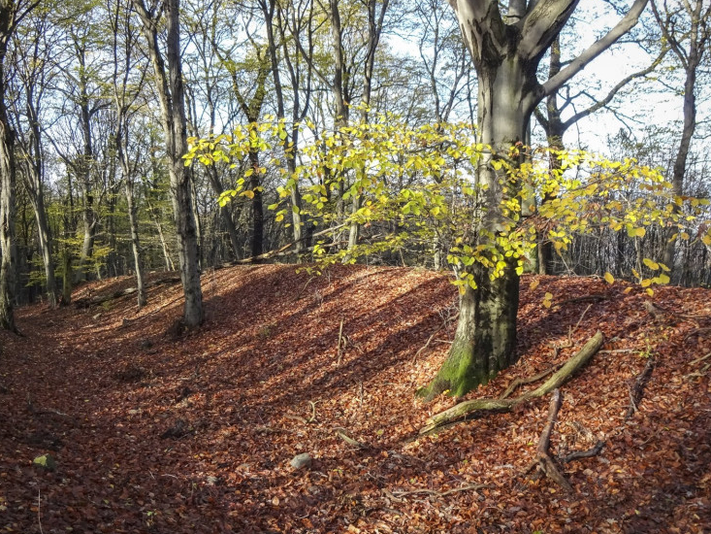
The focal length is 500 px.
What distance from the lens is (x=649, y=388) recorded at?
6144mm

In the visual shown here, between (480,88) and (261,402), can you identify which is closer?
(480,88)

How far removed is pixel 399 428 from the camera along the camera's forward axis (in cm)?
710

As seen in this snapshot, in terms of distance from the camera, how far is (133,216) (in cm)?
1951

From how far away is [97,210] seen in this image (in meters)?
22.2

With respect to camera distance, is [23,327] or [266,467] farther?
[23,327]

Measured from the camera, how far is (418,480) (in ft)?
19.4

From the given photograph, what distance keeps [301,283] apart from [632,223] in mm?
11486

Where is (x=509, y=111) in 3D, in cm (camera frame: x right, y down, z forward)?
(189, -192, 615)

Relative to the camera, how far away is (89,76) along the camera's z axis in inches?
869

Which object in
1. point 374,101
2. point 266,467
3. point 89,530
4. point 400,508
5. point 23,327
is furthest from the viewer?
point 374,101

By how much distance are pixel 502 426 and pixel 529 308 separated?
9.33 feet

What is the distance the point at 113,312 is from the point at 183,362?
9.81 metres

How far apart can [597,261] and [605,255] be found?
3.99 ft

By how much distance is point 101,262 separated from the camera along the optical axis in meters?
26.8

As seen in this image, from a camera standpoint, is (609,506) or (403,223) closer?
(609,506)

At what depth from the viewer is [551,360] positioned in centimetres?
719

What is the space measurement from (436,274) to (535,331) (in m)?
4.69

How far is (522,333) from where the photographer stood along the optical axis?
26.1 feet

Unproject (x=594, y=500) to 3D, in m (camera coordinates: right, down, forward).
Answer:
(2.25, 2.20, 4.99)

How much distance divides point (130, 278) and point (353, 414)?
20266 mm

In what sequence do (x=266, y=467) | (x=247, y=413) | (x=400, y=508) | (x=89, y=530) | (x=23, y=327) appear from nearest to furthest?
(x=89, y=530)
(x=400, y=508)
(x=266, y=467)
(x=247, y=413)
(x=23, y=327)

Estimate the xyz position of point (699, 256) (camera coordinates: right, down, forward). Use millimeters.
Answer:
(16883, -553, 25455)
